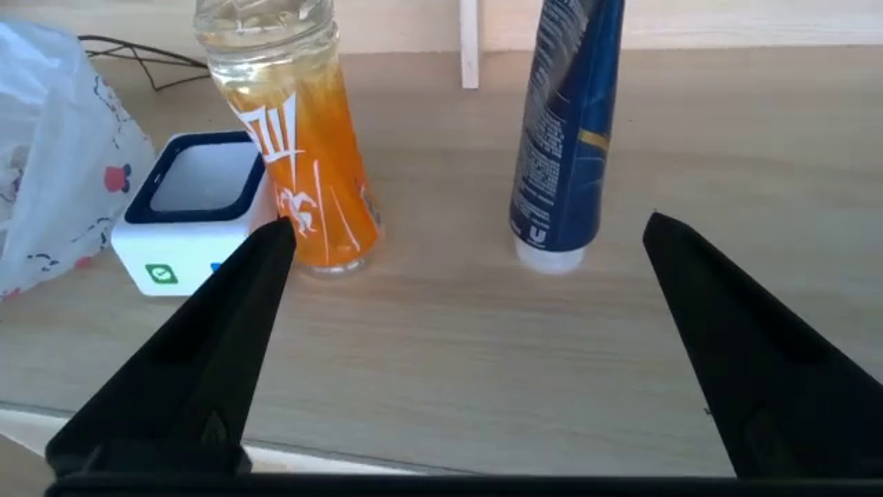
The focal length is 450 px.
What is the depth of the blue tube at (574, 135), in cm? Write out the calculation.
Physical span ~ 4.5 cm
Opposite edges: (522, 129), (610, 140)
Apparent span = sqrt((610 - 522)**2 + (140 - 129)**2) = 89 px
Depth = focal length * physical span / apparent span = 450 * 4.5 / 89 = 22.8 cm
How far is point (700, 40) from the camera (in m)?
0.480
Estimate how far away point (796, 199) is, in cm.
32.7
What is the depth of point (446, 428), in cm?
23.4
